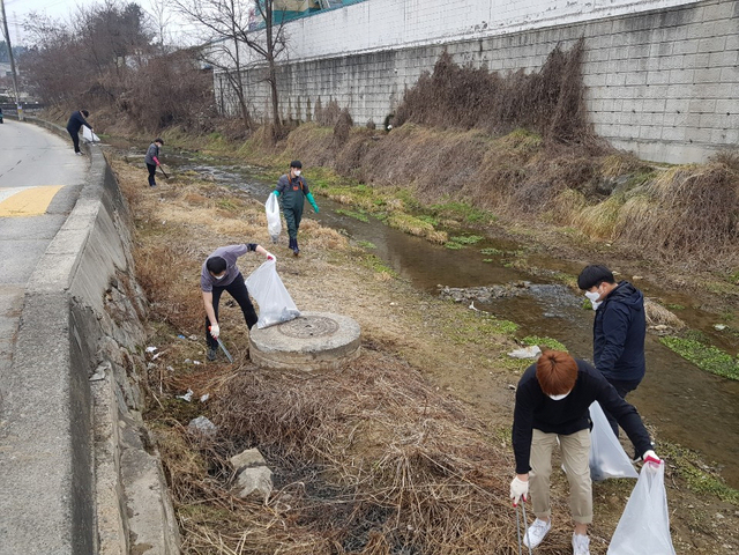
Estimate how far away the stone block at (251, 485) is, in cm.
354.9
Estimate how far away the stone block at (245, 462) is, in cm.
378.5
